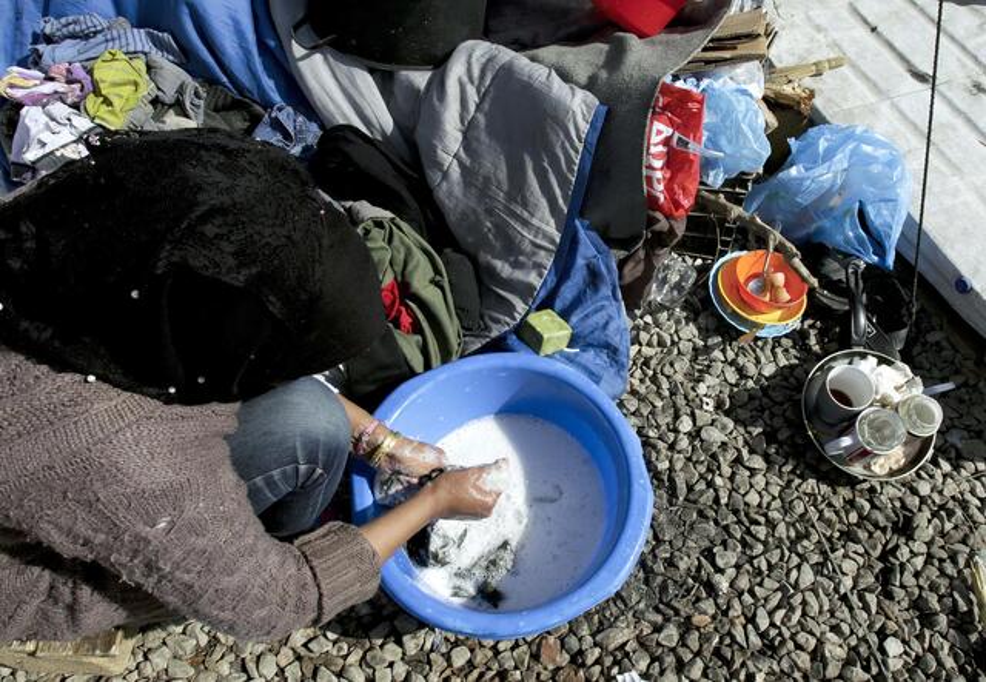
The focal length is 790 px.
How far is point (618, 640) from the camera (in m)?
2.035
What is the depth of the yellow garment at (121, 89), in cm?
238.5
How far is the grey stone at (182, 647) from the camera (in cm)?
193.8
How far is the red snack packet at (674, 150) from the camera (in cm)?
231.8
